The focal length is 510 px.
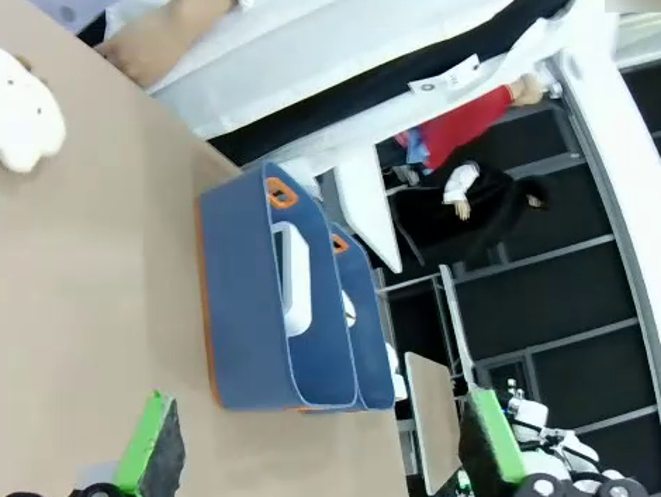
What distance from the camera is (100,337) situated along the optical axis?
1.221 ft

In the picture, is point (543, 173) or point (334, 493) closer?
point (334, 493)

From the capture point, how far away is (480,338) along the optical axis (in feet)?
16.144

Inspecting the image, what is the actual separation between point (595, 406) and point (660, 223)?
185.9 cm

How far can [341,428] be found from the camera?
2.631 ft

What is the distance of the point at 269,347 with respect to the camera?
0.477 meters

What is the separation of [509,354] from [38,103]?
4999 mm

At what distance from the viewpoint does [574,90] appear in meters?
4.770

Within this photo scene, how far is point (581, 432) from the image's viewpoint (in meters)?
4.314

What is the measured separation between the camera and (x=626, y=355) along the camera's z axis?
430.0 cm

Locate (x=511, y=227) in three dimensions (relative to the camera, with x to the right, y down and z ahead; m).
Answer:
(1.148, -0.138, 3.108)

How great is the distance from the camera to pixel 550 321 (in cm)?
467.1

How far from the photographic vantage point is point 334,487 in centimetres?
70.6

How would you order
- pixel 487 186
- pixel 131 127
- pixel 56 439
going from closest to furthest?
pixel 56 439, pixel 131 127, pixel 487 186

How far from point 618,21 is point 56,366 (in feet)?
18.153

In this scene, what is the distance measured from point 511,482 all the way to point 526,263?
5.162m

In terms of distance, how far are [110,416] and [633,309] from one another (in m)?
5.099

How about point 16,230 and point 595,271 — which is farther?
point 595,271

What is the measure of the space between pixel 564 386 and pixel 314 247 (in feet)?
15.138

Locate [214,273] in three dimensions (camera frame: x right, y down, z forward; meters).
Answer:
(-0.123, 0.027, 0.531)

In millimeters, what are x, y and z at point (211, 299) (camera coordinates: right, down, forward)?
(-124, 53, 524)

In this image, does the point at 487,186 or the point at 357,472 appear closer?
the point at 357,472

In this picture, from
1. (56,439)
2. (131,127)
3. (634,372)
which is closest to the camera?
(56,439)
